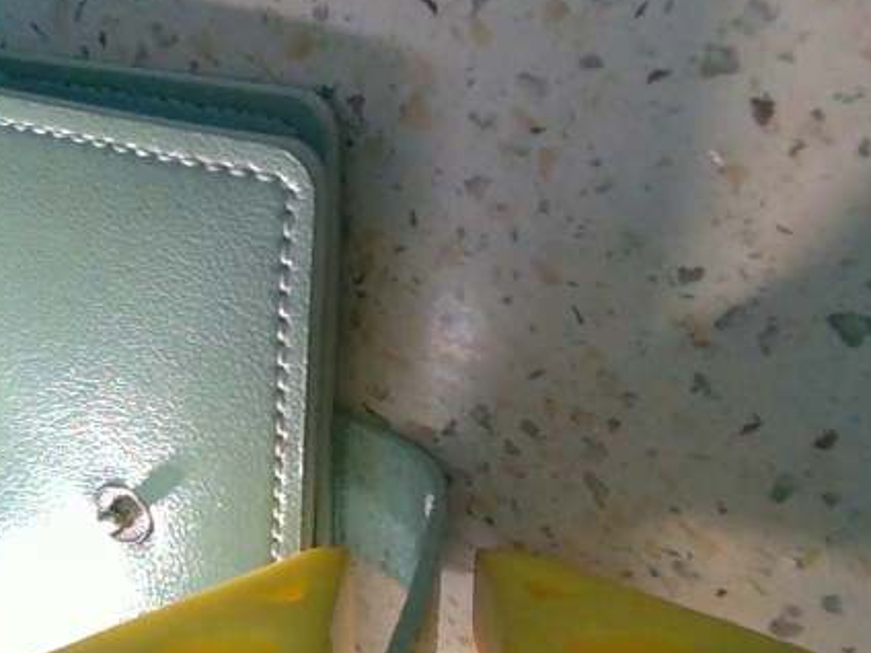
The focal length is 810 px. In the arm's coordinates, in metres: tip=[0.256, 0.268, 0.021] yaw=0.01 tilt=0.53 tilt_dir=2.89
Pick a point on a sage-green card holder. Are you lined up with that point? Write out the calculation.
Sage-green card holder: at (118, 231)
Spot straight below the gripper: (420, 580)
Gap right in the image ~ -0.036 m
Gap up in the image ~ 0.039 m
Image right, in the arm's axes = (cos(yaw), sin(yaw)) = (cos(0.01), sin(0.01)) = (1.000, 0.010)
Image up, in the arm's axes = (-sin(yaw), cos(yaw)) = (-0.010, 1.000)
Move = gap right * image right + gap up * image up = -0.036 * (1.000, 0.010) + 0.039 * (-0.010, 1.000) = (-0.036, 0.039) m
Target = tip + move = (0.256, 0.268) + (-0.036, 0.039) = (0.220, 0.307) m
Length of the move = sqrt((-0.036)**2 + 0.039**2) = 0.053 m
Lined up (within 0.02 m)? 0.053 >= 0.02, so no
